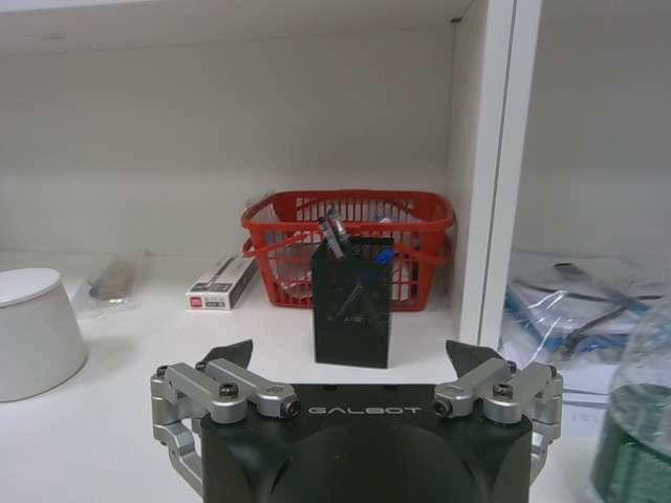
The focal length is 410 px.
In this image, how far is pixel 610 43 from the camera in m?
0.50

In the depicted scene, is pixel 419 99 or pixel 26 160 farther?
pixel 26 160

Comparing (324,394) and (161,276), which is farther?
(161,276)

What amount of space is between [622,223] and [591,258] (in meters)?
0.06

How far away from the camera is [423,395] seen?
13.4 centimetres

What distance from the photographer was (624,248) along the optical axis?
22.87 inches

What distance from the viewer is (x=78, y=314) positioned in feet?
1.65

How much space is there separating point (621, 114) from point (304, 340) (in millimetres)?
493

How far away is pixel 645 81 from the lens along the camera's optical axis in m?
0.50

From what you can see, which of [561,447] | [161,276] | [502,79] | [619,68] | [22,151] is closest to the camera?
[561,447]

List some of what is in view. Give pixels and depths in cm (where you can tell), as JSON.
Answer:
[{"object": "red basket", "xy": [412, 227], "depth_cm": 43.6}, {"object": "black mesh pen holder", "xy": [353, 312]}]

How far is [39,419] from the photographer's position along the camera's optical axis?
34.1cm

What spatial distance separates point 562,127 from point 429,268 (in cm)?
28.1

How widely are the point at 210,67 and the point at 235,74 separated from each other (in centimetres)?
3.9

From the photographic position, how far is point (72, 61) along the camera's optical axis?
614 millimetres

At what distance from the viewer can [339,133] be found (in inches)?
23.18

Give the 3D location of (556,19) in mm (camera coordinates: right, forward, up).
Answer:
(276, 495, 288)

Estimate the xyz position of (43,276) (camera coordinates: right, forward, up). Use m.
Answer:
(-0.273, 0.387, -0.020)
